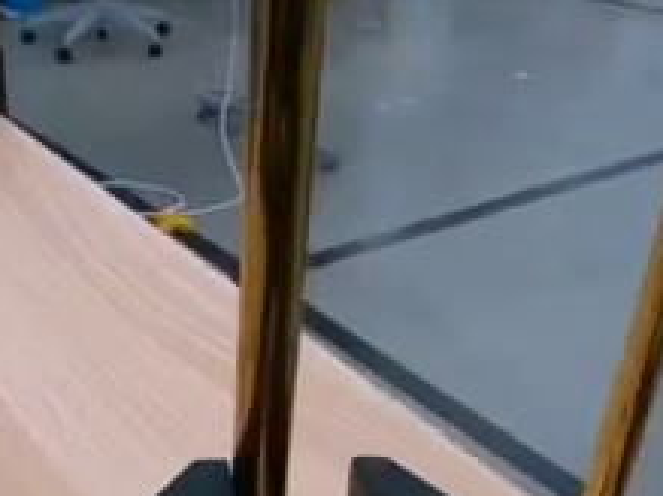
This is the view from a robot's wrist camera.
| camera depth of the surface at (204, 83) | 381.4 centimeters. |
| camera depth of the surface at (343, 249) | 262.6 centimeters. |
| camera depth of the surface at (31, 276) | 31.0 centimeters. |
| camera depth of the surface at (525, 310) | 240.7 centimeters. |
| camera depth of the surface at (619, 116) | 373.1 centimeters. |
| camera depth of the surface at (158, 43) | 420.1 centimeters. |
